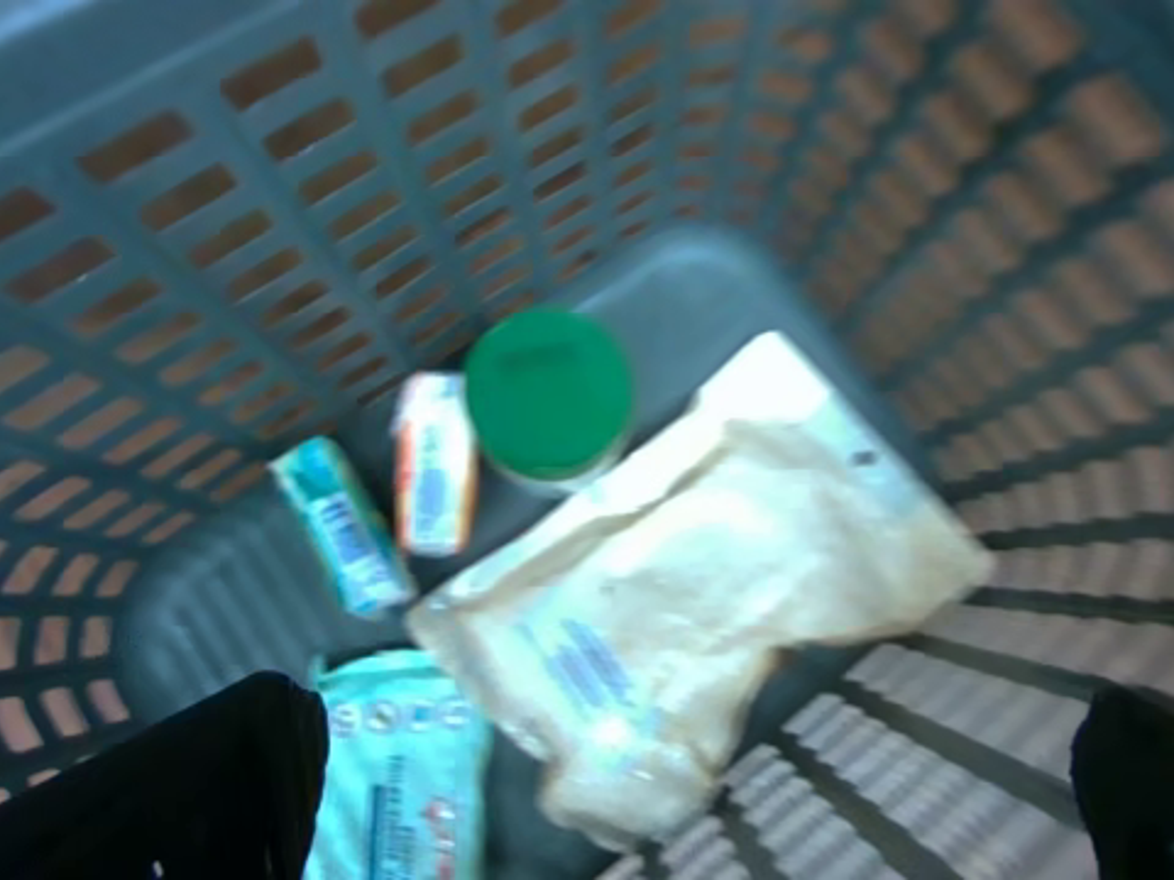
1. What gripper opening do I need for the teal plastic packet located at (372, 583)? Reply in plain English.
The width across the teal plastic packet located at (372, 583) works out to 27 mm.
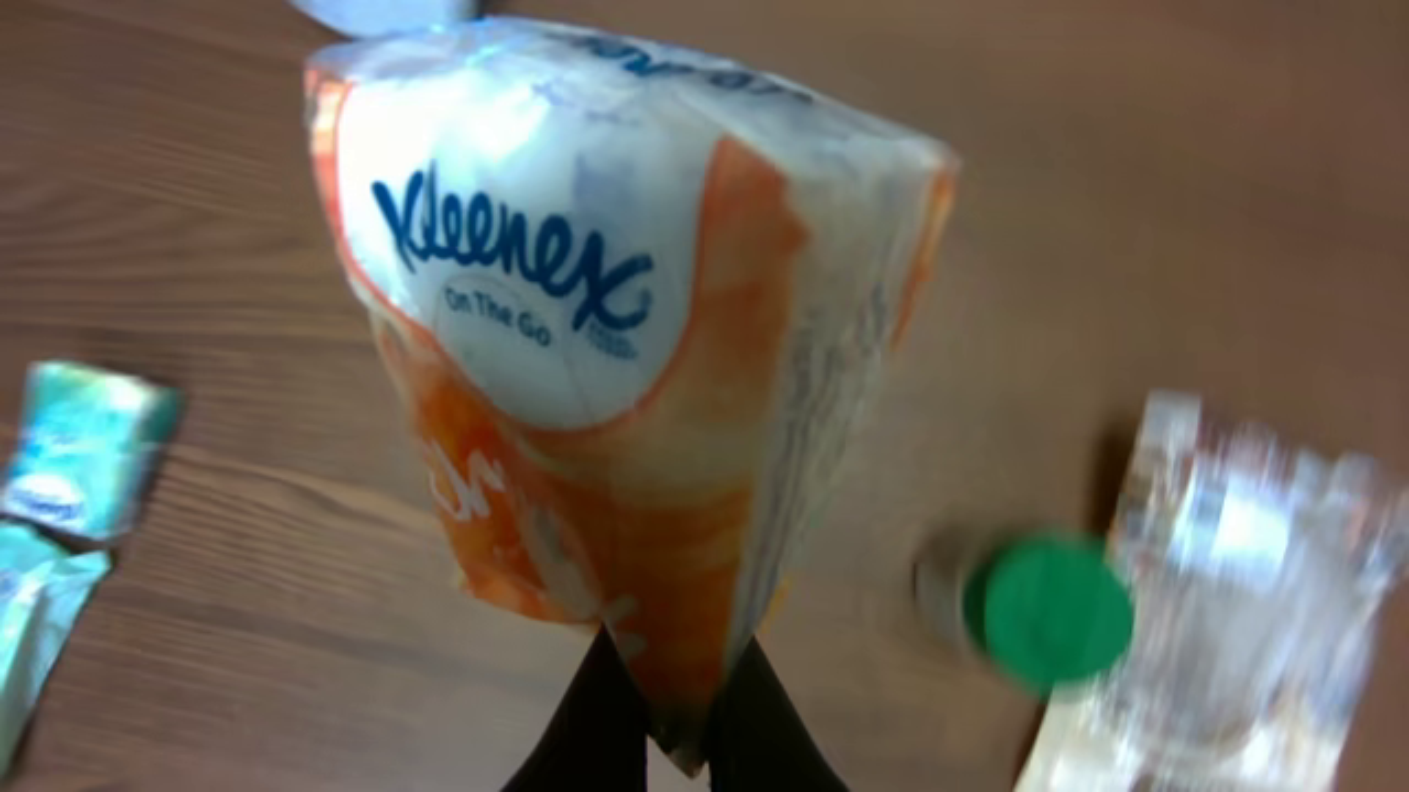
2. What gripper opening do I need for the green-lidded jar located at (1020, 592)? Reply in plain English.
The width across the green-lidded jar located at (1020, 592) works out to 62 mm.
